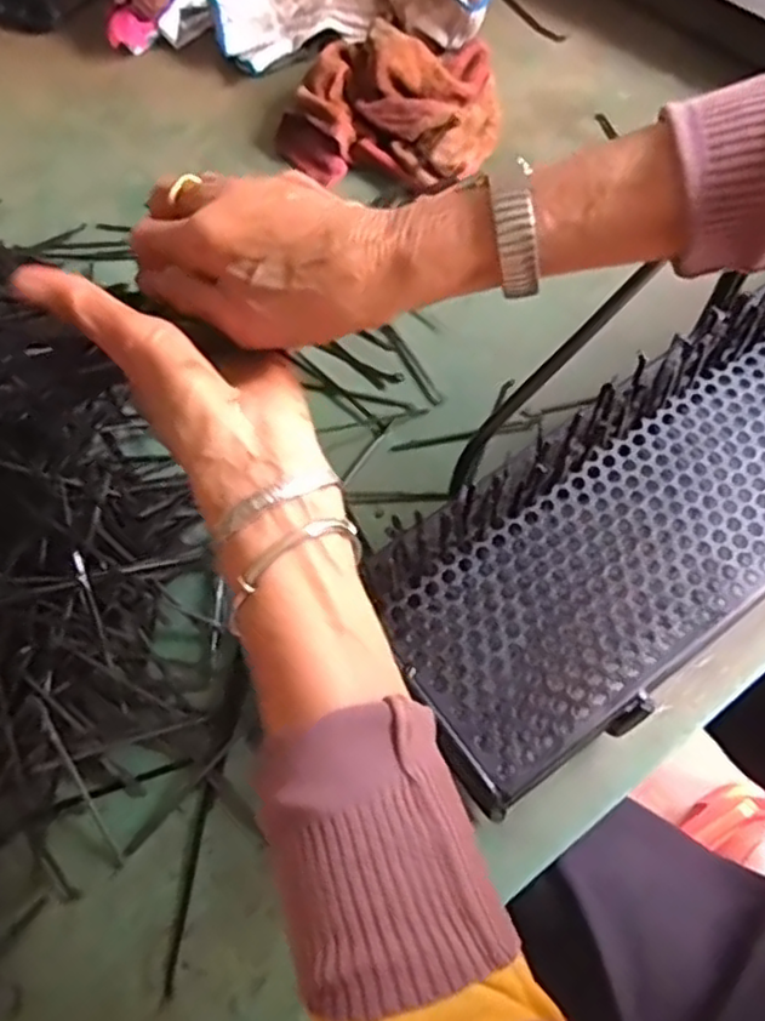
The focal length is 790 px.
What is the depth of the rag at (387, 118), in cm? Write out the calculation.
Edge pixels: (279, 121), (500, 121)
True size ≈ 19.1 cm
Size in the image = 500 - 279 = 221 px
Distance = focal length × true size / size in the image = 790 × 19.1 / 221 = 68.3 cm
